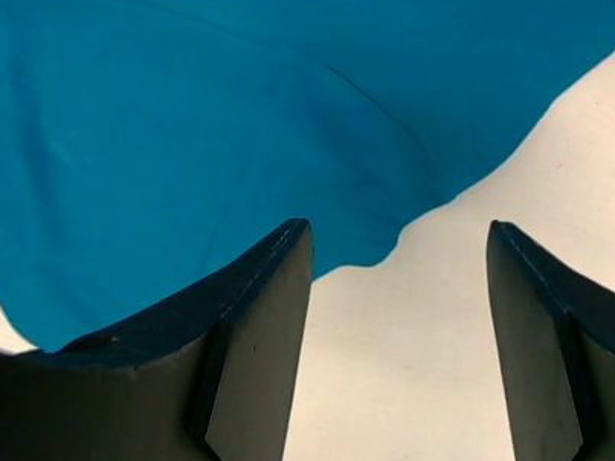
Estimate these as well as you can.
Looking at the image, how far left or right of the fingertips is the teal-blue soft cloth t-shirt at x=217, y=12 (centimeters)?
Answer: left 6.5
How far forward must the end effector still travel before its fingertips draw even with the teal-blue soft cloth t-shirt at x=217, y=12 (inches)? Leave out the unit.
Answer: 3.7
